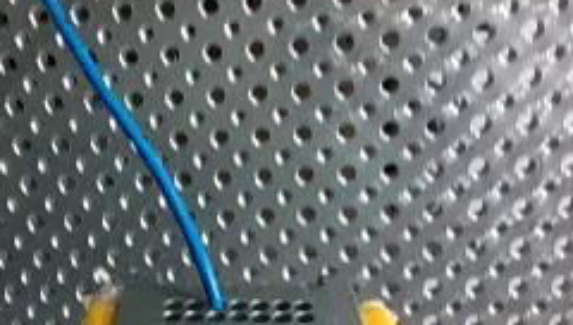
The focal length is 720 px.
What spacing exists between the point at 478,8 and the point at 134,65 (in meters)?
0.16

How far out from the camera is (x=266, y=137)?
1.143 ft

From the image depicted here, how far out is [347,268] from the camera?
360 mm

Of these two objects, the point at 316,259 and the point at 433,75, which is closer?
the point at 433,75

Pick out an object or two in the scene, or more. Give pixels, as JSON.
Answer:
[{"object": "black connector", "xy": [235, 321]}, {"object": "blue cable", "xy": [115, 113]}]

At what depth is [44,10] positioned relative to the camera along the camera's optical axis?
1.106 ft

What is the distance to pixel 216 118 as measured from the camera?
1.126ft

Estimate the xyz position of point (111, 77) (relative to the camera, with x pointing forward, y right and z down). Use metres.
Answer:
(0.344, -0.084, -0.041)

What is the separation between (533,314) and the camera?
1.186ft

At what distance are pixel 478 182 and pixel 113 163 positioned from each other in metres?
0.18

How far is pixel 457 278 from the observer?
1.176 feet

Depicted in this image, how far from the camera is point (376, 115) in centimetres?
33.9

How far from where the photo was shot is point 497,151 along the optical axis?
1.120 ft

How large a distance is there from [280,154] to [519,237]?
0.12 meters

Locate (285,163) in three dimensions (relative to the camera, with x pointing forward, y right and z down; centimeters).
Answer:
(34.8, -0.1, 0.1)

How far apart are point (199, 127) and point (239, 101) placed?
0.02 meters

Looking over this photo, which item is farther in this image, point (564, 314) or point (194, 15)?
point (564, 314)
